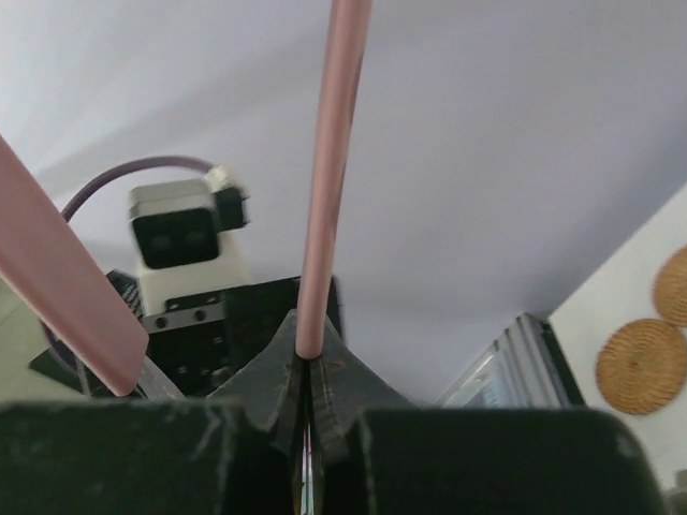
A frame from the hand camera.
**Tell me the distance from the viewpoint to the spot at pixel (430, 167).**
I'd say 24.9 in.

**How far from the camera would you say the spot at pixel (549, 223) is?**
It's 26.2 in away.

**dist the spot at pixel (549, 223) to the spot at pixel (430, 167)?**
Around 7.4 in, point to point.

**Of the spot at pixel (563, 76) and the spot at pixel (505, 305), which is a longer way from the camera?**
The spot at pixel (505, 305), it's more distant.

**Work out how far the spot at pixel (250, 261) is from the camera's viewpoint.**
29.3 in or so.

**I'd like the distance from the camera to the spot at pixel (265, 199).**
Around 26.7 in.

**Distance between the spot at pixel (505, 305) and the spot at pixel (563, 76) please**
Just about 13.9 in.

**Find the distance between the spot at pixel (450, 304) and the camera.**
The spot at pixel (450, 304) sits about 30.3 in away.

